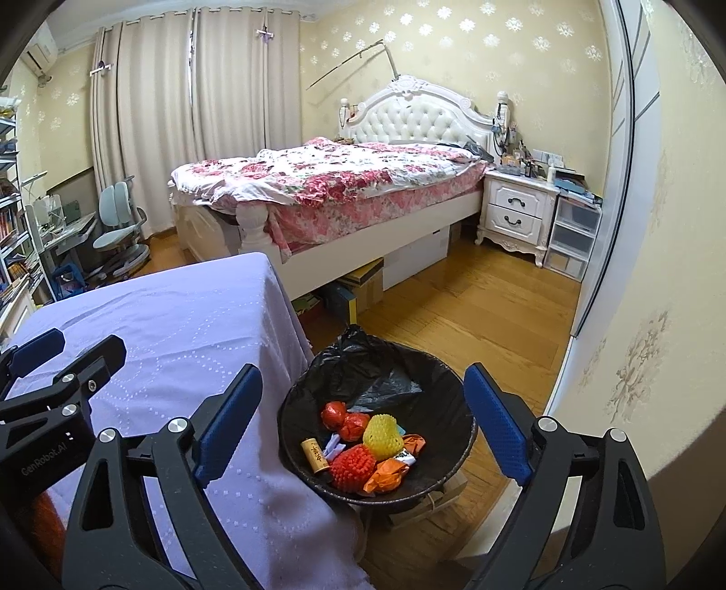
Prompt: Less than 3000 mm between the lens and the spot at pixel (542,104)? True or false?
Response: True

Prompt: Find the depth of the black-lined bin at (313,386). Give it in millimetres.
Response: 421

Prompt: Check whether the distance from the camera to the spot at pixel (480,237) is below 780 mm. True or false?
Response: False

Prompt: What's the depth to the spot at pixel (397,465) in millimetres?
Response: 321

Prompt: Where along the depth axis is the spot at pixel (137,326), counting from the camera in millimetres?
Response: 311

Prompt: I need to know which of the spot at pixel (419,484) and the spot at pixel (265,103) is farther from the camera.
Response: spot at pixel (265,103)

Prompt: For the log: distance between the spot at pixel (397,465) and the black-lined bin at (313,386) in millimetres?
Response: 180

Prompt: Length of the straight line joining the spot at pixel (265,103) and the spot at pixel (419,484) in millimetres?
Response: 3499

